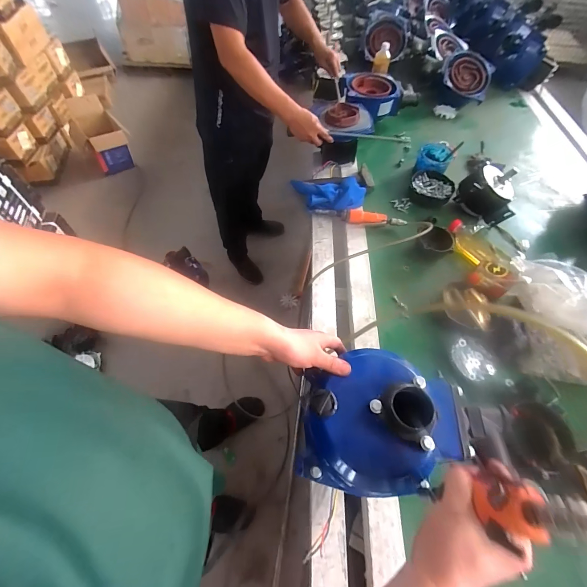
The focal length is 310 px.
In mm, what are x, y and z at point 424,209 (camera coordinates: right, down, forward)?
(434, -281, 999)

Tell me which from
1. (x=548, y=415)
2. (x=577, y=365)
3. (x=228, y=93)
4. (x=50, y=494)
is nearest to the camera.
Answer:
(x=50, y=494)

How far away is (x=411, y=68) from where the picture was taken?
4.259 feet

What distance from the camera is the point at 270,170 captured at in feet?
7.143

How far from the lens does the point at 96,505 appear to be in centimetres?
25.2

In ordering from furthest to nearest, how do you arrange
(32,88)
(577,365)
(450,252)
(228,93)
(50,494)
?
(32,88) > (228,93) > (450,252) > (577,365) > (50,494)

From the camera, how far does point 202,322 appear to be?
1.331 ft

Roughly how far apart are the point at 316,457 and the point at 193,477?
0.221m

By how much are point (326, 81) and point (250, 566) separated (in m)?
1.861

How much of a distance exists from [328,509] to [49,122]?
9.018 feet

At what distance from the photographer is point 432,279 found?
0.864m

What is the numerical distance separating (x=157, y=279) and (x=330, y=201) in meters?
0.734

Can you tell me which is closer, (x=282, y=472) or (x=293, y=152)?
(x=282, y=472)

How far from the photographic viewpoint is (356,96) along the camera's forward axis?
1159 mm

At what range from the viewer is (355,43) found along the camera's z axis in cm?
149.2

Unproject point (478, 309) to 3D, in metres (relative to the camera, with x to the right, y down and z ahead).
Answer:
(0.471, 0.037, 0.785)

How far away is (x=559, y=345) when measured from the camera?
727 millimetres

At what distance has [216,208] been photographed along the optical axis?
147.4 cm

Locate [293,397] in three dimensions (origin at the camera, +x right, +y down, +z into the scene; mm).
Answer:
(1, 449, 1398)

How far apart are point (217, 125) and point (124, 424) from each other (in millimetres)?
1147

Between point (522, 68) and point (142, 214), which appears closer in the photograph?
point (522, 68)

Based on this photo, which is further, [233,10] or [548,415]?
[233,10]

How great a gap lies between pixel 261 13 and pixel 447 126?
92.3 centimetres
